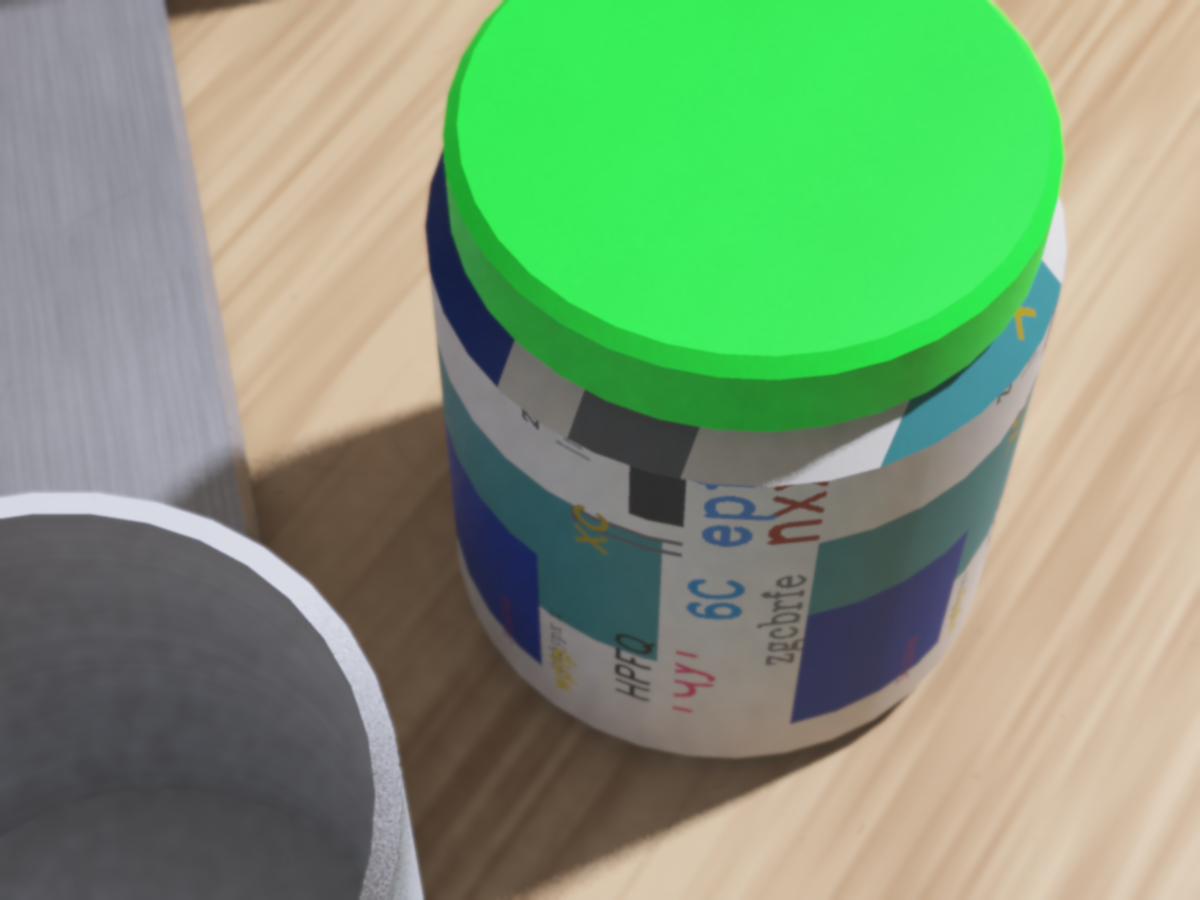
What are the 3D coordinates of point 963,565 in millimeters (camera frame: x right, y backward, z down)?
(53, -319, 17)

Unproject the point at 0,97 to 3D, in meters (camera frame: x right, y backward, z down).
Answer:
(-0.110, -0.403, -0.065)

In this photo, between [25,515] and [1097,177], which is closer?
[25,515]

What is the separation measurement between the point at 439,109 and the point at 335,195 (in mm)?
28

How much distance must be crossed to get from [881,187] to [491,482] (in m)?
0.069

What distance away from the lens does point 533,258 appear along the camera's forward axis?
26.6 centimetres

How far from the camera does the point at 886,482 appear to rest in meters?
0.277

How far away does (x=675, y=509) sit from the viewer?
0.279m

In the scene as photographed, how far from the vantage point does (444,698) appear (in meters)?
0.348

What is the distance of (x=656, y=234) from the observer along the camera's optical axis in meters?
0.268

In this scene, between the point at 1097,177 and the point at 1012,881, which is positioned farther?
the point at 1097,177

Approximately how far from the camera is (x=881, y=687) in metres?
0.331

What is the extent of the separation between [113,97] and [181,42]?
29 millimetres

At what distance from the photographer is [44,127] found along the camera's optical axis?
1.308 ft

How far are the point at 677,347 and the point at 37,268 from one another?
0.163 m

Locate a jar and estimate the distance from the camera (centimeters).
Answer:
(738, 347), 25.9 centimeters

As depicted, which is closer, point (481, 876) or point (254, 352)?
point (481, 876)

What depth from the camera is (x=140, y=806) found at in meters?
0.334
